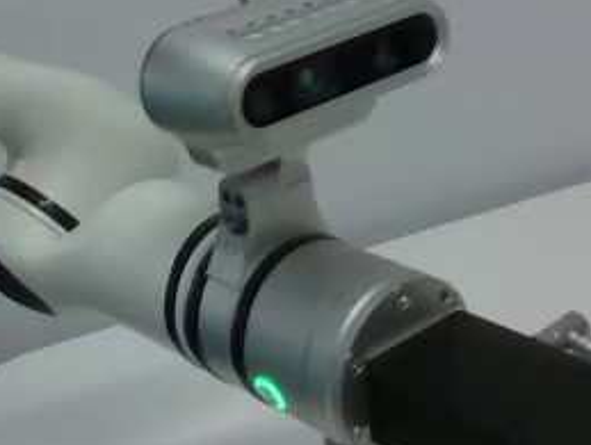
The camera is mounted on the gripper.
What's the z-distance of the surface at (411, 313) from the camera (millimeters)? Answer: About 435 mm.
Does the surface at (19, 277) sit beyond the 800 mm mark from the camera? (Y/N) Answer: N.
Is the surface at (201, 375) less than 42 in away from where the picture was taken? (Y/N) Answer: Y.
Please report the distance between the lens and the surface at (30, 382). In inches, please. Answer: It's 30.9 in away.
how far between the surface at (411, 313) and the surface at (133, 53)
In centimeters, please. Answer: It comes to 44.7 cm.
